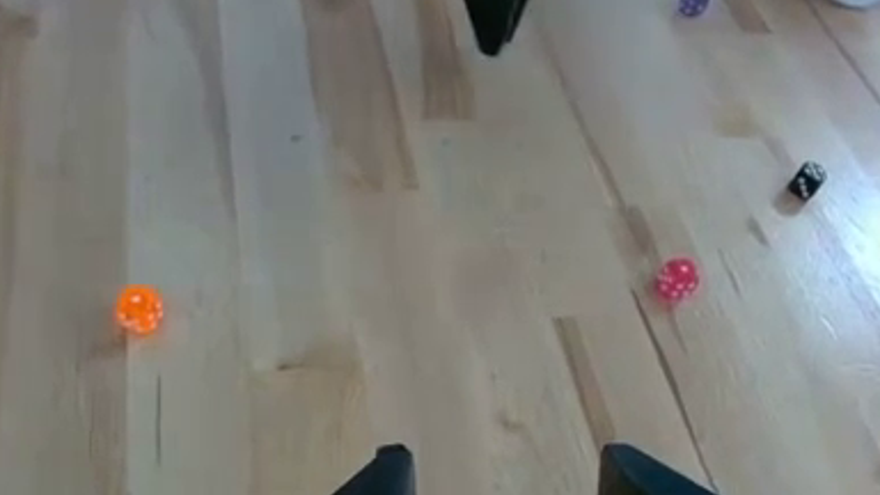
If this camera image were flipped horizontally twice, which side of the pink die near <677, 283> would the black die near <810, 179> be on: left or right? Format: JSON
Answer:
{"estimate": "right"}
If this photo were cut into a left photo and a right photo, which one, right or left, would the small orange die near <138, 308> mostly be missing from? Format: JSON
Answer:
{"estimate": "right"}
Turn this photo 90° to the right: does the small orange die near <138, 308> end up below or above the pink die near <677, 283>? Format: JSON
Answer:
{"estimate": "above"}
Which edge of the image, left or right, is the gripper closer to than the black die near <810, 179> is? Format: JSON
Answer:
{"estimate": "left"}
